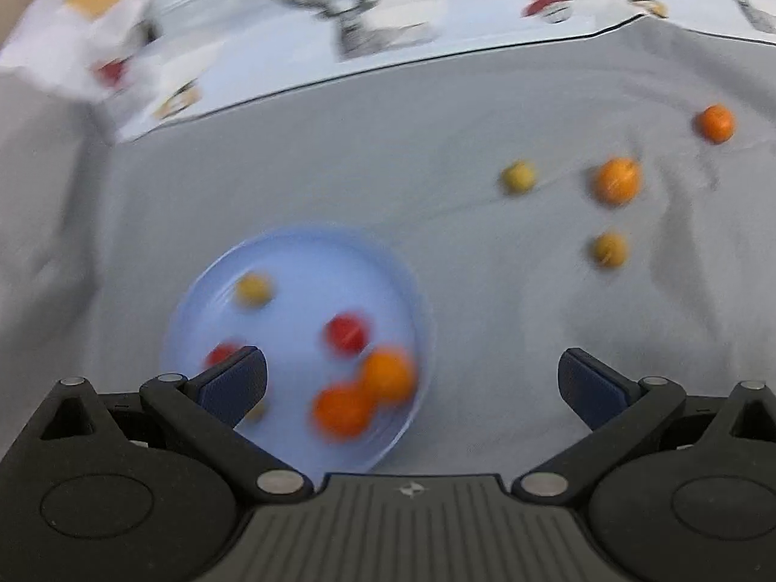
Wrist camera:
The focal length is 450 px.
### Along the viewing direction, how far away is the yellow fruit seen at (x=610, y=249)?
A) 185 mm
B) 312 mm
B

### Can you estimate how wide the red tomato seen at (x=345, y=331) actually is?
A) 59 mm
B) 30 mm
B

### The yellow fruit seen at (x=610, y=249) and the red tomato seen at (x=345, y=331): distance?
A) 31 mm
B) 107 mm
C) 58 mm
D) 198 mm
D

